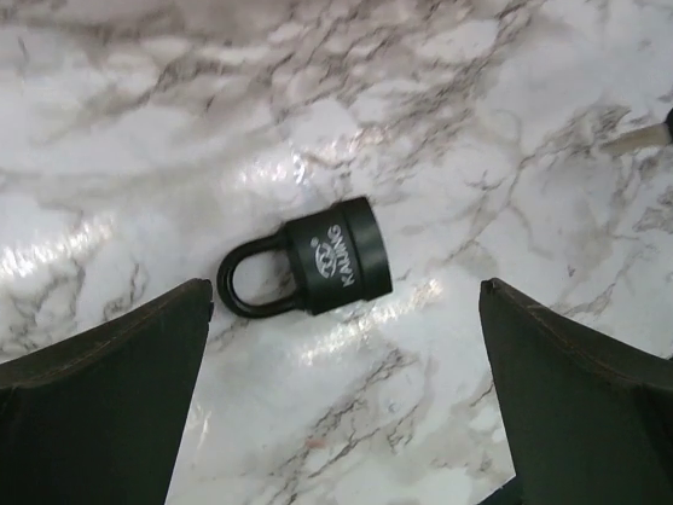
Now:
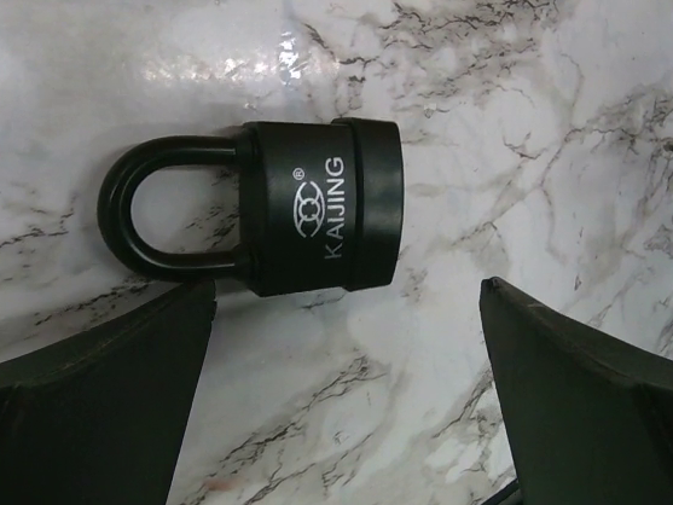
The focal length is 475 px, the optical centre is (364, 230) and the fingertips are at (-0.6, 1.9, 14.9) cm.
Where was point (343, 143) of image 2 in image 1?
[337, 217]
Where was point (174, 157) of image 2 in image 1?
[249, 249]
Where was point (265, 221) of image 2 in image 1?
[303, 273]
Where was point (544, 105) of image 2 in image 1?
[492, 149]
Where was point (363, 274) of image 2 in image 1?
[371, 290]
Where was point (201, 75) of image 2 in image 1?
[254, 200]
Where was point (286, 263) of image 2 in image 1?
[321, 293]
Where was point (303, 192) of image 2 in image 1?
[320, 251]
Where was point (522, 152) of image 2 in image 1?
[484, 186]
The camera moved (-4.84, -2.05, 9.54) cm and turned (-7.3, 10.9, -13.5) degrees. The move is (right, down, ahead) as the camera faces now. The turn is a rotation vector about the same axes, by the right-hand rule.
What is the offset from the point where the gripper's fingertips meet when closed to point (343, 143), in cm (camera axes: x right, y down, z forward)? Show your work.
Match in image 1: (337, 217)
Lens distortion: small
With the camera's turn undone = (337, 217) rotated by (7.3, -10.9, 13.5) degrees = (255, 138)
Parallax in x = 255 - 343 = -88 px
Pixels from centre = 255 - 364 = -109 px
Depth = (focal length · move right - pixels from centre · move ahead) / parallax = (475 · (-4.84) - (-109) · 9.54) / (-88) = (-2299 - (-1039.86)) / (-88) = -1259.14 / (-88) = 14.3 cm
Right of the camera = (x - centre x) · depth / focal length = (343 - 364) · 14.3 / 475 = -0.6 cm
Down from the camera = (y - centre y) · depth / focal length = (143 - 230) · 14.3 / 475 = -2.6 cm
Offset = (right, down, depth) - fingertips = (-0.6, -2.6, 14.3) - (-0.6, 1.9, 14.9) = (0.0, -4.5, -0.6) cm
Between the fingers? no
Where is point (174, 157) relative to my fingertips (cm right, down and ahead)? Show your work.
Match in image 1: (249, 249)
Lens distortion: small
With the camera's turn undone = (249, 249) rotated by (7.3, -10.9, 13.5) degrees = (153, 147)
Parallax in x = 153 - 174 = -21 px
Pixels from centre = 153 - 364 = -211 px
Depth = (focal length · move right - pixels from centre · move ahead) / parallax = (475 · (-4.84) - (-211) · 9.54) / (-21) = (-2299 - (-2012.94)) / (-21) = -286.06 / (-21) = 13.6 cm
Right of the camera = (x - centre x) · depth / focal length = (174 - 364) · 13.6 / 475 = -5.4 cm
Down from the camera = (y - centre y) · depth / focal length = (157 - 230) · 13.6 / 475 = -2.1 cm
Offset = (right, down, depth) - fingertips = (-5.4, -2.1, 13.6) - (-0.6, 1.9, 14.9) = (-4.8, -4.0, -1.3) cm
Between the fingers? no
